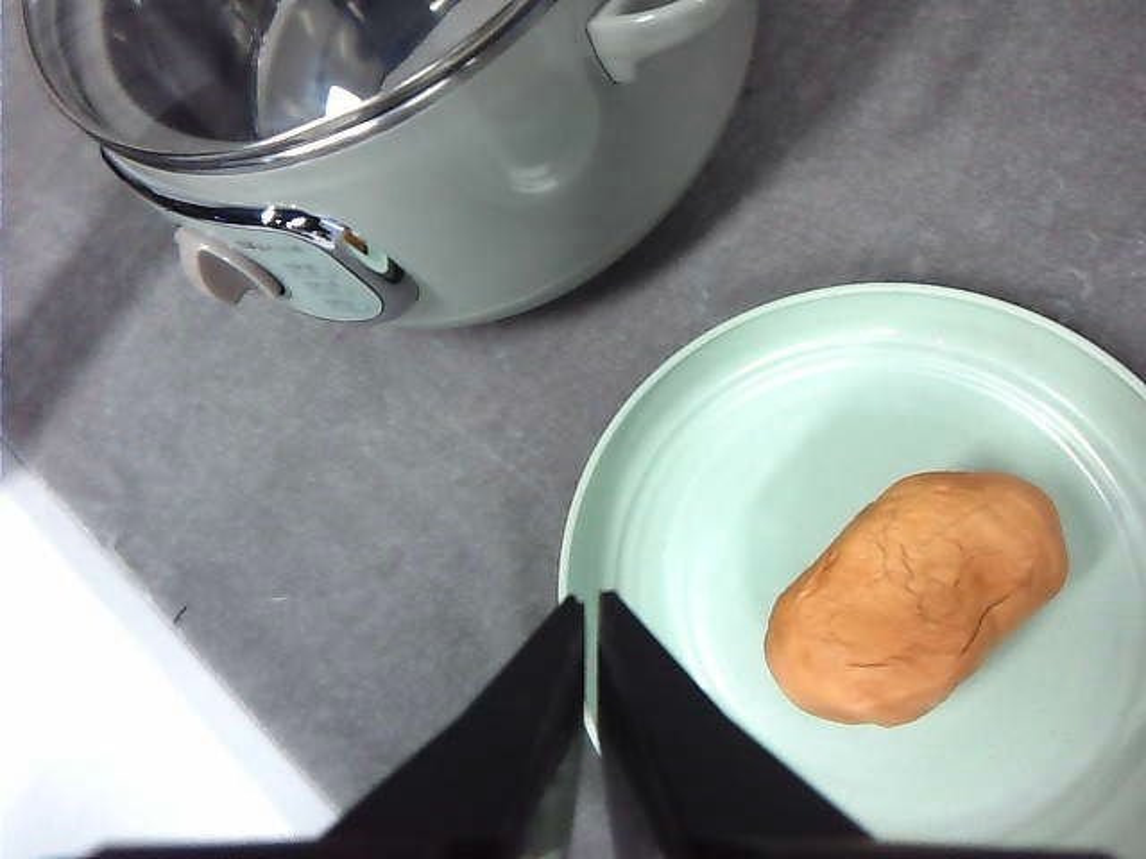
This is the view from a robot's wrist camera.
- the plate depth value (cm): 29.6
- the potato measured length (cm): 8.8
